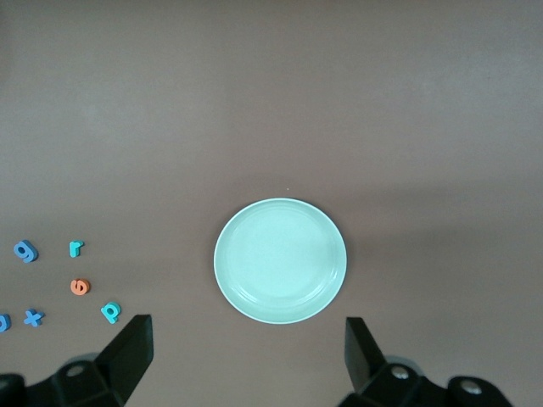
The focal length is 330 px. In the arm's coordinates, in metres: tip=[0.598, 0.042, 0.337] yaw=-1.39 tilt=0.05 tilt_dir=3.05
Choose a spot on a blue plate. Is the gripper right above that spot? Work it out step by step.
Blue plate: at (282, 253)
Going straight down, the gripper lands at: (266, 209)
Error right in the image ≈ 0.022 m
Error up in the image ≈ -0.071 m
Image right, in the arm's axes = (cos(yaw), sin(yaw)) = (cos(-1.39), sin(-1.39)) = (0.180, -0.984)
Image up, in the arm's axes = (-sin(yaw), cos(yaw)) = (0.984, 0.180)
Move = error right * image right + error up * image up = 0.022 * (0.180, -0.984) + (-0.071) * (0.984, 0.180) = (-0.066, -0.034) m
Goal = tip + move = (0.598, 0.042) + (-0.066, -0.034) = (0.532, 0.008) m
Length of the move = sqrt((-0.066)^2 + (-0.034)^2) = 0.074 m
Lined up (within 0.02 m)? 0.074 >= 0.02, so no
